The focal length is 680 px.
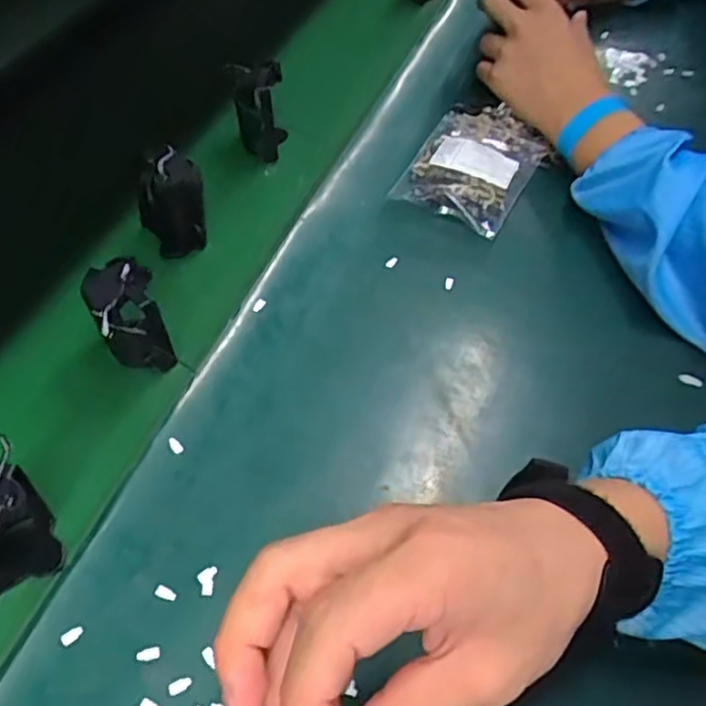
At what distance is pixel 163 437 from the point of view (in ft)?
1.36

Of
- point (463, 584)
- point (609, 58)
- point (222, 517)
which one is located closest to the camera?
point (463, 584)

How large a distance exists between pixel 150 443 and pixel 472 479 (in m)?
0.20

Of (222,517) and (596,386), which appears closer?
(222,517)

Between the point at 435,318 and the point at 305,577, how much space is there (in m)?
0.29

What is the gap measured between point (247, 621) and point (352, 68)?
76.4 cm

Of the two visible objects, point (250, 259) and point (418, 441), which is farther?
point (250, 259)

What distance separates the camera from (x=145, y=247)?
516 millimetres

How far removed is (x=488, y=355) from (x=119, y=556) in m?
0.27

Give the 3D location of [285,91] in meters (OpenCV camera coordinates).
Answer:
(-0.091, -0.352, 0.921)

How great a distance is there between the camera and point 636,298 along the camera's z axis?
1.706 feet

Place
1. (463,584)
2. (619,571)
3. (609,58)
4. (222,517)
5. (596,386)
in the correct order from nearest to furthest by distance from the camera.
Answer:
(463,584), (619,571), (222,517), (596,386), (609,58)

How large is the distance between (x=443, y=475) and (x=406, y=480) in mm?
24

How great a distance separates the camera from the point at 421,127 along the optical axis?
0.63m

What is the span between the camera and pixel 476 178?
1.826ft

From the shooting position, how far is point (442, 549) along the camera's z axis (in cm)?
22.9

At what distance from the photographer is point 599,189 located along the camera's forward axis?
529mm

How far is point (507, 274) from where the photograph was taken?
52.5 cm

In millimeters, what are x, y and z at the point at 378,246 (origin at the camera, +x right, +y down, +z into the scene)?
(19, -81, 523)

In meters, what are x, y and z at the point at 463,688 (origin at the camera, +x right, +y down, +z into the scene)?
(0.040, 0.120, 0.245)

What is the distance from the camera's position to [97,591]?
1.180ft

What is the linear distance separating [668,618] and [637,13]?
25.65 inches

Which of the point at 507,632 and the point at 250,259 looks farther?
the point at 250,259
